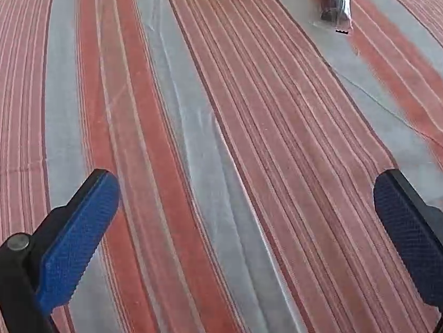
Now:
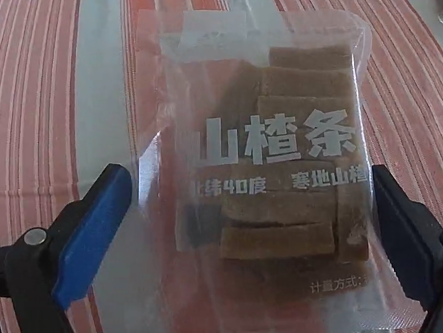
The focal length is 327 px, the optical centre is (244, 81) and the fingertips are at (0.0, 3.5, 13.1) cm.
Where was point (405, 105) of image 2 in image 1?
[275, 87]
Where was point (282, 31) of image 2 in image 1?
[183, 48]
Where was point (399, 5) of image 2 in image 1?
[281, 18]
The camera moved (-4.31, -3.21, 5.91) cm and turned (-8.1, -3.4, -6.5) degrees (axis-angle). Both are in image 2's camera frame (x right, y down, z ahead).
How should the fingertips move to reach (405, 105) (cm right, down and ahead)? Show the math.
Same point in image 1: (275, 87)
Lens distortion: too large to triangulate
Estimated depth: about 13.9 cm
Right of the camera: about 7.5 cm
Down from the camera: about 1.1 cm
Offset = (right, down, depth) - fingertips = (7.5, 1.1, 13.9) - (0.0, 3.5, 13.1) = (7.5, -2.4, 0.8) cm
Between the fingers? no
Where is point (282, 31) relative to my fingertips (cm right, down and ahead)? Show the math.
Same point in image 1: (183, 48)
Lens distortion: small
Without the rotation = (183, 48) rotated by (8.1, 3.4, 6.5) degrees = (208, -5)
Shift in x = 208 - 282 = -74 px
Pixels from centre = 208 - 244 = -36 px
Depth = (focal length * move right - pixels from centre * move ahead) / shift = (327 * (-4.31) - (-36) * 5.91) / (-74) = (-1409.37 - (-212.76)) / (-74) = -1196.61 / (-74) = 16.2 cm
Right of the camera = (x - centre x) * depth / focal length = (282 - 244) * 16.2 / 327 = 1.9 cm
Down from the camera = (y - centre y) * depth / focal length = (31 - 81) * 16.2 / 327 = -2.5 cm
Offset = (right, down, depth) - fingertips = (1.9, -2.5, 16.2) - (0.0, 3.5, 13.1) = (1.9, -6.0, 3.1) cm
Between the fingers? no
